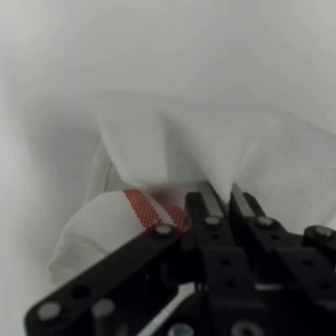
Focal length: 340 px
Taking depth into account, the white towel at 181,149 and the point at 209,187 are 2.2 centimetres apart.
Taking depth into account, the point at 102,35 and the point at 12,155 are 11.0 centimetres apart.
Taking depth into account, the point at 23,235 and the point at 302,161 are 21.4 centimetres apart.
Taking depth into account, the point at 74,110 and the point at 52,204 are 7.6 centimetres apart.
